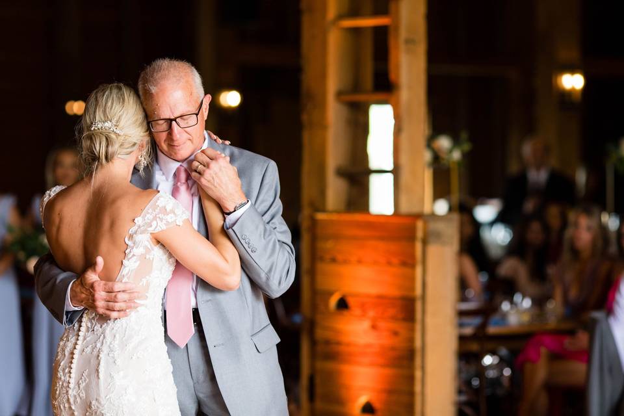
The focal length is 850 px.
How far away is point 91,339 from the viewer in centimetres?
242

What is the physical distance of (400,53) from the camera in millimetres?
4289

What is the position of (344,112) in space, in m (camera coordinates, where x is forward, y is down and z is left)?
(4.65, -0.53, -0.18)

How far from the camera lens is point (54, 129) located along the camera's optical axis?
32.8ft

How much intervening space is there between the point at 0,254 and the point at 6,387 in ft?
3.00

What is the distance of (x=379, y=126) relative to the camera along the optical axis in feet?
25.3

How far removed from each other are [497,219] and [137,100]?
8217 mm

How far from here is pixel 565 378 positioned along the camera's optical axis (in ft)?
17.8

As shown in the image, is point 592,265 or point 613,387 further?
point 592,265

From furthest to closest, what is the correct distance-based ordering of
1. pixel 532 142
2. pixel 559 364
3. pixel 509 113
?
pixel 509 113, pixel 532 142, pixel 559 364

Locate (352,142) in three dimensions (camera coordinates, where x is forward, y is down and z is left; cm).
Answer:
(480, -37, -23)

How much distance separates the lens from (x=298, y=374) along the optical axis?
6.89 meters

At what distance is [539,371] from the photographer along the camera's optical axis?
17.9ft

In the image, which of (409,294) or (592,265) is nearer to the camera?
(409,294)

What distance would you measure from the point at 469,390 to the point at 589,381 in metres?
1.38

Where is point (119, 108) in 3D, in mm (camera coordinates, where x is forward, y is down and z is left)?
(2359, -276, 535)

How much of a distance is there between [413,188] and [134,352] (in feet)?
7.64

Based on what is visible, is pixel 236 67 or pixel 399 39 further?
pixel 236 67

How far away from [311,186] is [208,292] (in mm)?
2099

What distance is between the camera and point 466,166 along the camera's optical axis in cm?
1253

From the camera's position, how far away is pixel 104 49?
10.3m

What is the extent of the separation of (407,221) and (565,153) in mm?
7613

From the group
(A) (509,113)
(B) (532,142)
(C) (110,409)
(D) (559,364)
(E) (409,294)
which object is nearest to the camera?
(C) (110,409)
